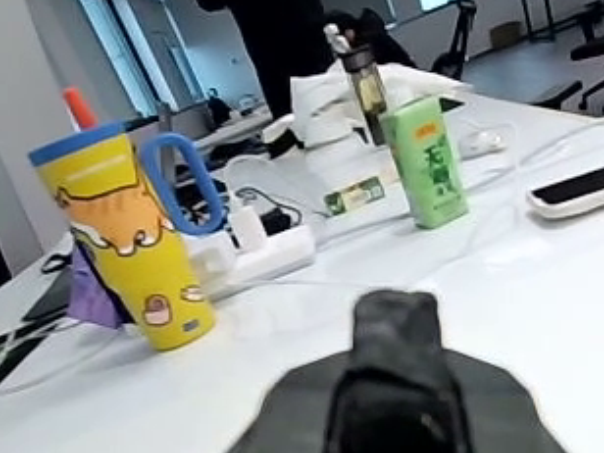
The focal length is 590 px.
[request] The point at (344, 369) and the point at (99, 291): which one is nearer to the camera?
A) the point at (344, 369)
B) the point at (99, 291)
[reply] A
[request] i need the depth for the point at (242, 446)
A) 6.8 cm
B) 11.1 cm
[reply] A
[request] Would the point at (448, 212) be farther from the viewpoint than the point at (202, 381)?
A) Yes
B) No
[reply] A
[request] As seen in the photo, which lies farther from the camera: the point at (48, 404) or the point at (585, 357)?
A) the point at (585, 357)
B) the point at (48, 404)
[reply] B
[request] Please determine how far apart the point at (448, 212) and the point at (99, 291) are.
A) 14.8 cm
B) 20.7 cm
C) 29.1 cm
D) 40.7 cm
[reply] D
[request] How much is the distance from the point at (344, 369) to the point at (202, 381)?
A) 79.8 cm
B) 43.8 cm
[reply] B
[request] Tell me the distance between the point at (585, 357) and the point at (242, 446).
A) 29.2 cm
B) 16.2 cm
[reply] A
